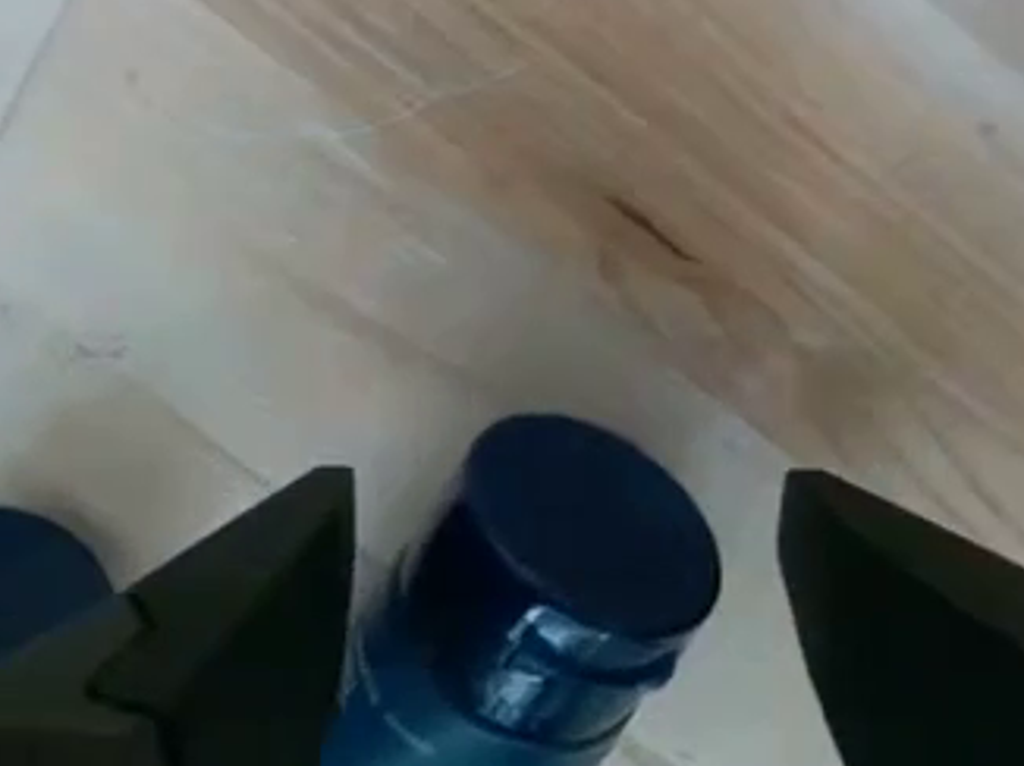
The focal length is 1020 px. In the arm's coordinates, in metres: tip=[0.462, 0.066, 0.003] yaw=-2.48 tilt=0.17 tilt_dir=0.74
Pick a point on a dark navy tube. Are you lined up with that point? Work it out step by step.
Dark navy tube: pixel (535, 588)
Spot straight below the gripper: (572, 507)
Gap right in the picture: about -0.002 m
Gap up in the picture: about 0.003 m
Picture right, in the arm's axes = (cos(yaw), sin(yaw)) = (cos(-2.48), sin(-2.48)) = (-0.789, -0.614)
Picture up, in the arm's axes = (-sin(yaw), cos(yaw)) = (0.614, -0.789)
Move = gap right * picture right + gap up * picture up = -0.002 * (-0.789, -0.614) + 0.003 * (0.614, -0.789) = (0.003, -0.001) m
Goal = tip + move = (0.462, 0.066) + (0.003, -0.001) = (0.465, 0.065) m
Length of the move = sqrt(0.003^2 + (-0.001)^2) = 0.003 m
Lined up (within 0.02 m)? 0.003 < 0.02, so yes
